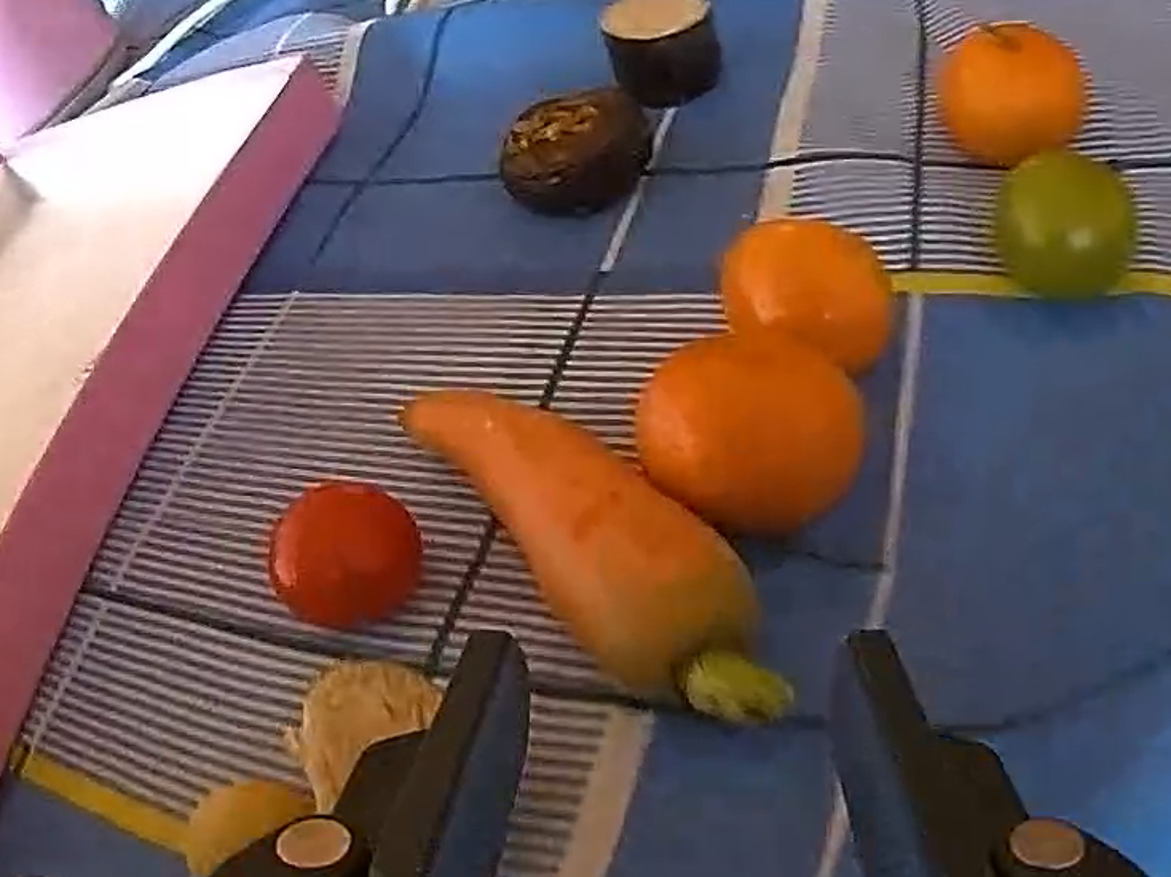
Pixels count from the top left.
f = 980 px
Put a dot at the midpoint of the green fruit at 1064,227 and the carrot: is the green fruit at 1064,227 to the dot's right or left?
=> Right
Counting pixel rows from the top of the image, which of the carrot or the green fruit at 1064,227 has the higher row index?
=> The carrot
To blur out the green fruit at 1064,227 for privacy, which half of the image can stay sharp, left or right?
=> Left
